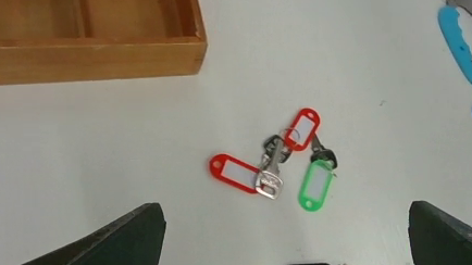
the red tag near (301, 130) along-axis distance ahead of gripper = 0.178 m
finger-to-green tag near (319, 176) gap = 0.225 m
lateral correction for the red tag near (301, 130) = right
